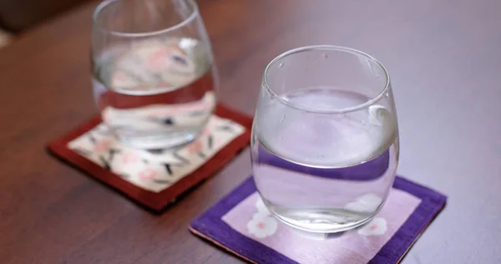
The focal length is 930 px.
Could a parallel gripper set to 0.2 meters close around the glass of water at (325, 138)?

yep

Please give distance of the coaster with floral pattern at (154, 165) from the glass of water at (325, 138). (Unit: m) Just the number.

0.142

Which one's further back, the coaster with floral pattern at (154, 165) or the glass of water at (325, 138)?

coaster with floral pattern

